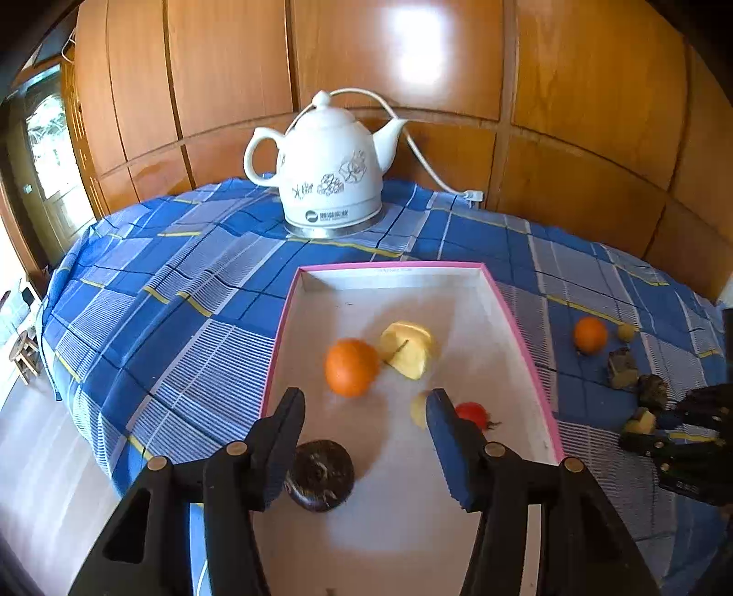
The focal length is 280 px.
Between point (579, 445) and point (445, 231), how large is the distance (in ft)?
1.021

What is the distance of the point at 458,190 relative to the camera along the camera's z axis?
0.463 metres

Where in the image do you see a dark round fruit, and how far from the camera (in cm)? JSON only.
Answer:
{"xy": [320, 475], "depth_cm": 14.1}

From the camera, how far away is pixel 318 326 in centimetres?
25.4

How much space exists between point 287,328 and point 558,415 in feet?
0.786

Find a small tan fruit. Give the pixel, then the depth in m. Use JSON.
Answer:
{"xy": [418, 409], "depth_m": 0.173}

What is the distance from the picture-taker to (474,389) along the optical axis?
20.2 cm

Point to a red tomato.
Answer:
[472,413]

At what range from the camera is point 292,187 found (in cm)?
32.9

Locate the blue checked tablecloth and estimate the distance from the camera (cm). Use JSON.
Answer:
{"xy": [183, 294], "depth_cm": 27.2}

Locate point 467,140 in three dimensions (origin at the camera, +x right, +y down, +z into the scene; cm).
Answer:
(17.7, -30.8, 39.1)

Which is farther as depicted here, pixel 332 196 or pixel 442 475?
pixel 332 196

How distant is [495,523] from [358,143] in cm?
37.7

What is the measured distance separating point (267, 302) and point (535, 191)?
1.578ft

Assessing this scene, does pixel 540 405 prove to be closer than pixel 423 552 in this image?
No

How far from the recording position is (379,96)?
0.353 meters

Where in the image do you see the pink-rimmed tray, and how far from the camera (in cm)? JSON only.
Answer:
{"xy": [522, 349], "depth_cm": 19.2}

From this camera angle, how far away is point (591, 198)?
0.358 meters

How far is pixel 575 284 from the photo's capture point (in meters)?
0.302

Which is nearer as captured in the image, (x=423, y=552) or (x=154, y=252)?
(x=423, y=552)

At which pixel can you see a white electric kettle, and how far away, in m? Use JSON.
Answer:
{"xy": [328, 170], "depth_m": 0.308}

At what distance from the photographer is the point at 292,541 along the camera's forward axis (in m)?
0.129

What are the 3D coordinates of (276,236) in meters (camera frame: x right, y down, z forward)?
(-0.127, -0.119, 0.379)
